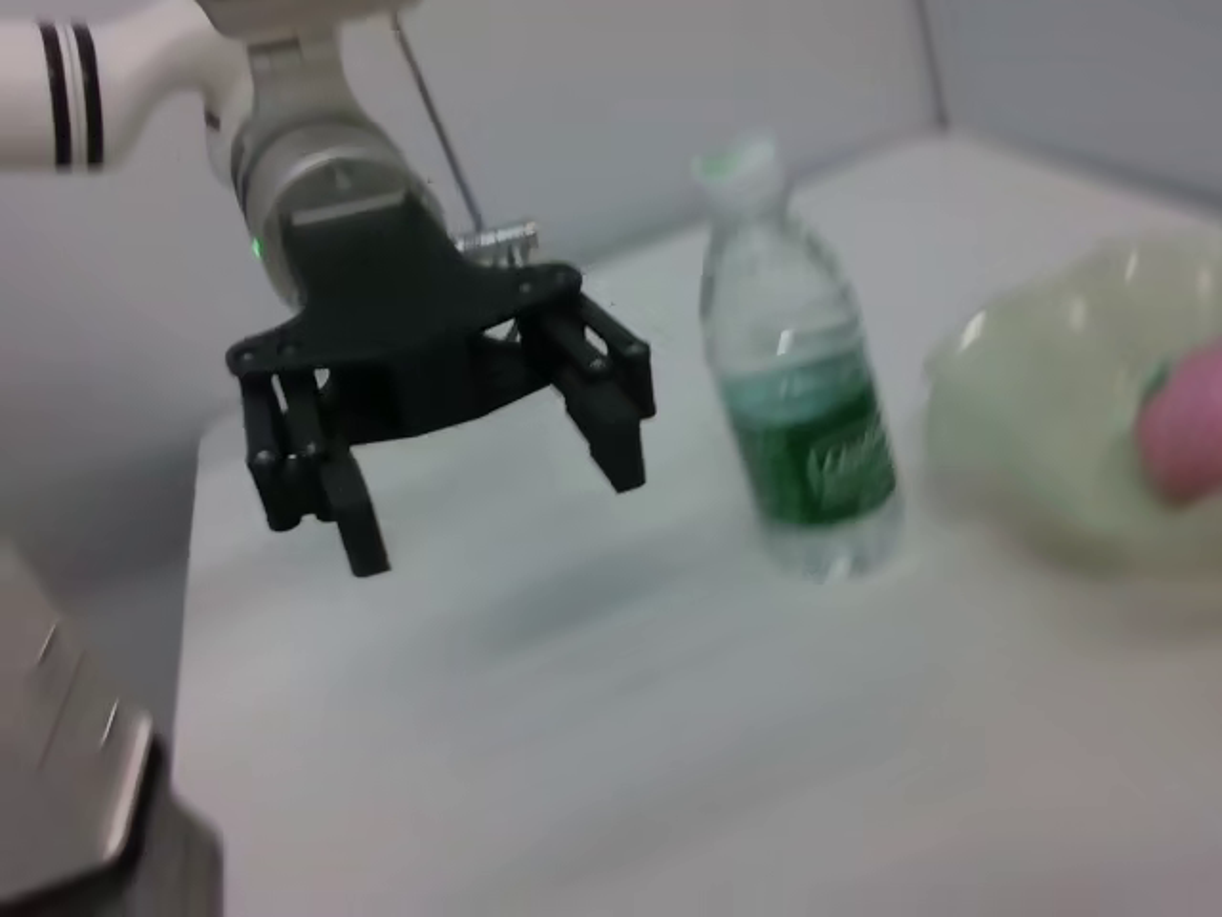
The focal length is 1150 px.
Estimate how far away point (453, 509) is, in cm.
61.9
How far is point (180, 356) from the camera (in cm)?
83.3
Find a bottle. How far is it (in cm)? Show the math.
Position in the image: (800, 402)
Edge pixels: (738, 143), (839, 575)
Apparent size = √((839 − 738)² + (575 − 143)²) = 444 px
Real size ≈ 17.7 cm
Depth = focal length × real size ÷ apparent size = 1150 × 17.7 ÷ 444 = 45.8 cm
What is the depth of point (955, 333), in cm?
50.4
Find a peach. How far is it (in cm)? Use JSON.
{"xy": [1188, 423], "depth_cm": 41.4}
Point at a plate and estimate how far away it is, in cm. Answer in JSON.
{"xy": [1051, 449], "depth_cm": 48.9}
